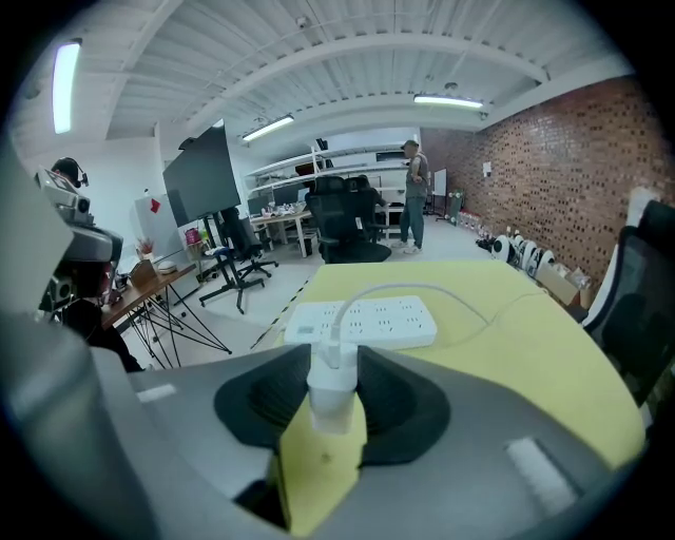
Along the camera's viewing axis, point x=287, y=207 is 2.88 m out.
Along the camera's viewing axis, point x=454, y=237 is 2.76 m out.
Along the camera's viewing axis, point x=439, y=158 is 4.12 m out.
